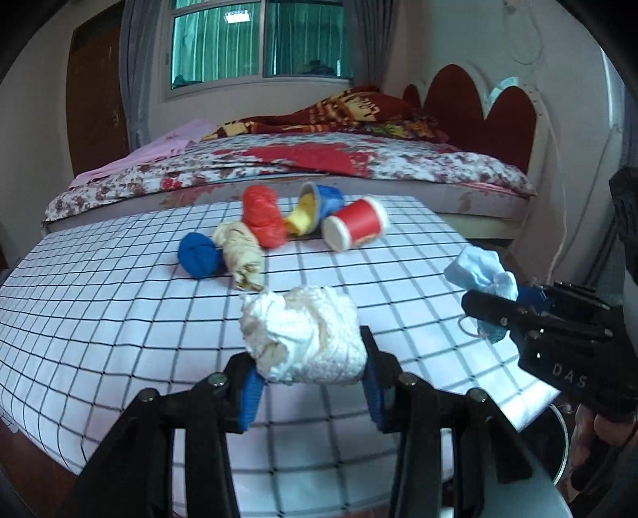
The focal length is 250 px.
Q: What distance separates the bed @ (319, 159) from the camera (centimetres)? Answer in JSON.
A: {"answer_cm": 57.2}
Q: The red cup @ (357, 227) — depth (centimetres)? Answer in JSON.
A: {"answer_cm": 32.0}
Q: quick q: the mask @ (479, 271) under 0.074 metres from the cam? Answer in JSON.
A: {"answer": false}
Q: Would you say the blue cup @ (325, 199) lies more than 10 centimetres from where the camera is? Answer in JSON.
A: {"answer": true}
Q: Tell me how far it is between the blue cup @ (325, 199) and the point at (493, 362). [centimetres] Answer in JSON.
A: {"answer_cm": 30.2}
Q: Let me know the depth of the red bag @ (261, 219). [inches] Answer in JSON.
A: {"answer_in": 12.6}
